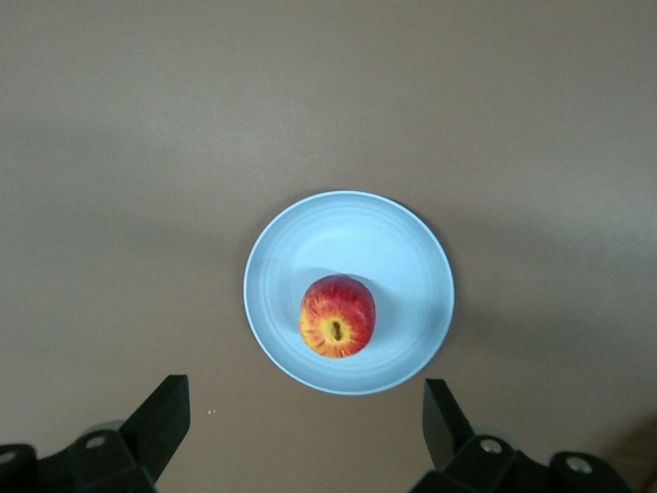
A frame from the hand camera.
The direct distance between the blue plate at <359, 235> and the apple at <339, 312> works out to 8.5 centimeters.
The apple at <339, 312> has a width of 6.4 centimeters.
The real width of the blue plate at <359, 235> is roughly 19.8 centimeters.
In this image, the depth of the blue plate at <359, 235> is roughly 38.4 centimeters.
